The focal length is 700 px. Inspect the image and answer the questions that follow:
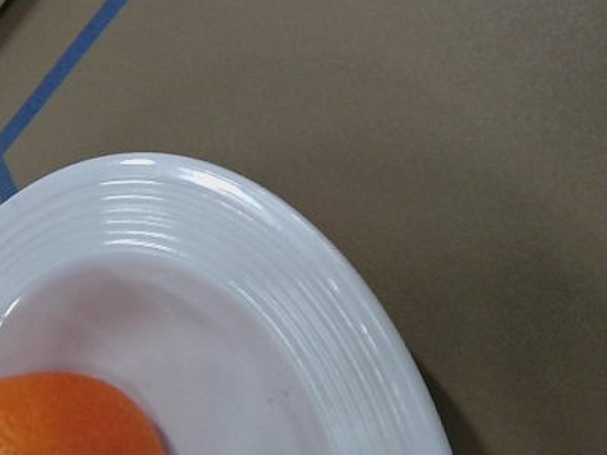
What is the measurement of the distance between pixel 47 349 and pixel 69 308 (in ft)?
0.055

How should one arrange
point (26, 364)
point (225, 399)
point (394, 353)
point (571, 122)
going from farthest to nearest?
point (26, 364)
point (225, 399)
point (571, 122)
point (394, 353)

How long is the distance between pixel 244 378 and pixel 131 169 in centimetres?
6.8

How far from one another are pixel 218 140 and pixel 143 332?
0.221 ft

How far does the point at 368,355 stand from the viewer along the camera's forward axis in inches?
6.37

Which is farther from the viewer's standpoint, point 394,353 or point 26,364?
point 26,364

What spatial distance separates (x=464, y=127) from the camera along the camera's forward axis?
0.193 m

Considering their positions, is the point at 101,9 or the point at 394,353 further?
the point at 101,9

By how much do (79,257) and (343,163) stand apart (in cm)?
8.4

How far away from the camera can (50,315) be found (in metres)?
0.223

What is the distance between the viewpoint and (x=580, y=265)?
17.2 centimetres

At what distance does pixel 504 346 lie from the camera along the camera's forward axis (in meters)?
0.179

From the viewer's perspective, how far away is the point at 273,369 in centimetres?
19.0

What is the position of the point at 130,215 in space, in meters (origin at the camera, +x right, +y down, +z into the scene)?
(-0.051, -0.004, 0.206)

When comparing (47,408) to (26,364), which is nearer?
(47,408)

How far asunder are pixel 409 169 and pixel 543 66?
4.5 cm

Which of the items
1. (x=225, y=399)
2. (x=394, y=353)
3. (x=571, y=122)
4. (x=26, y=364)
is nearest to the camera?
(x=394, y=353)

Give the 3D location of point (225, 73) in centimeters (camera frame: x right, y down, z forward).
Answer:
(-2.7, -5.3, 24.0)

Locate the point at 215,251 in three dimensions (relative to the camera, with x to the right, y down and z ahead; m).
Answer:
(-0.024, 0.006, 0.190)

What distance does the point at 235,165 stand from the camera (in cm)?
23.2

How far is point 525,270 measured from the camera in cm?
17.9

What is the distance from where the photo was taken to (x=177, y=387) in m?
0.214

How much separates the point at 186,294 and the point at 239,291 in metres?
0.024
